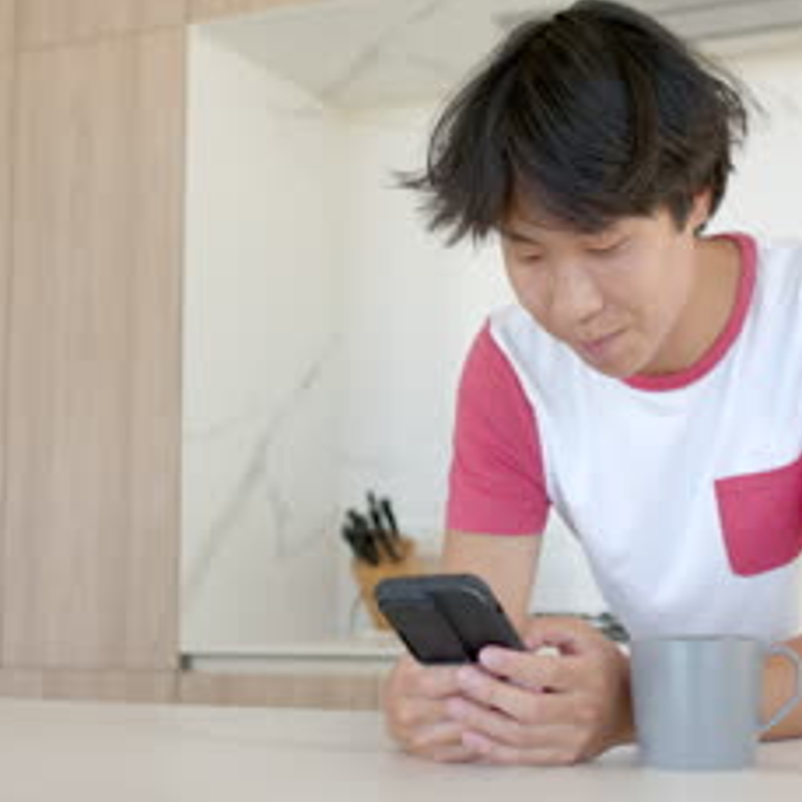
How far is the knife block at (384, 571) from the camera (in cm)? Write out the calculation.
Edge pixels: (416, 541), (364, 610)
Real size ≈ 17.1 cm
Apparent size = √((416 − 364)² + (610 − 541)²) = 86 px
Focal length ≈ 1540 px
Depth = focal length × real size ÷ apparent size = 1540 × 17.1 ÷ 86 = 306.2 cm
